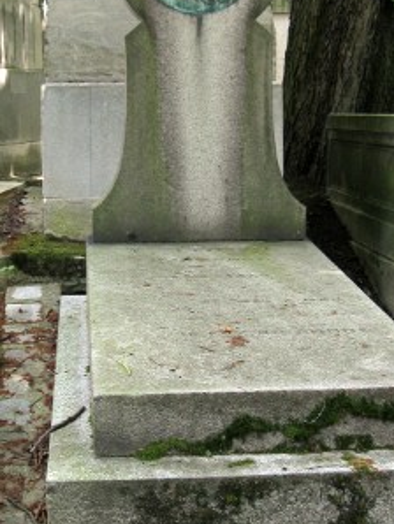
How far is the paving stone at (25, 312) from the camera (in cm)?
529.1
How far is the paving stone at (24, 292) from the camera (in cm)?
558.4
